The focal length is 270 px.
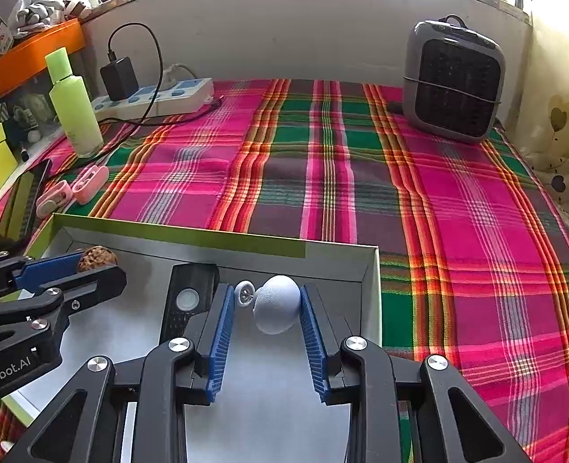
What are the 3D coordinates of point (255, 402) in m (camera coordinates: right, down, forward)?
(-0.013, 0.086, 0.118)

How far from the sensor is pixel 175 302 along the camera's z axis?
0.131 meters

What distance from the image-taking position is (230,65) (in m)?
0.448

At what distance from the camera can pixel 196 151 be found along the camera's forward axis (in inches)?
10.16

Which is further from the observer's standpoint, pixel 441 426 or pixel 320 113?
pixel 320 113

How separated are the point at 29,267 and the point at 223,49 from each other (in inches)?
19.20

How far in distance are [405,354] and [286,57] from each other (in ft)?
1.607

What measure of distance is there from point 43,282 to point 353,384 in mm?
165

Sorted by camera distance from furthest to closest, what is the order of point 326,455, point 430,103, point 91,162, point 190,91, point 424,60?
point 190,91 → point 91,162 → point 430,103 → point 424,60 → point 326,455

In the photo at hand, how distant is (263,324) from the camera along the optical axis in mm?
109

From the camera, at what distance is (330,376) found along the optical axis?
7.2 centimetres

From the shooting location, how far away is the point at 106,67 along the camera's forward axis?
0.975 ft

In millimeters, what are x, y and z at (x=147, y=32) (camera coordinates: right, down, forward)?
(-270, -403, 393)

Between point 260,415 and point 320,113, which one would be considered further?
point 320,113

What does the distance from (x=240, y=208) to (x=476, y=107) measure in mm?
271

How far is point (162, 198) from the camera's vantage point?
21.7cm

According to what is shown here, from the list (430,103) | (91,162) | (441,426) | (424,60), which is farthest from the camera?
(91,162)

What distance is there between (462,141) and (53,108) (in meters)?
0.705

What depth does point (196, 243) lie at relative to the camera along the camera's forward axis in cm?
15.6

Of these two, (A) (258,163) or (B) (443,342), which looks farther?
(A) (258,163)

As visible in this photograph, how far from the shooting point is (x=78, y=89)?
0.228 m

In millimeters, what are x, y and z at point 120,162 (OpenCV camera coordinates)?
(-184, -77, 261)

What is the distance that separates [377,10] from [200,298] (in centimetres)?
50.2
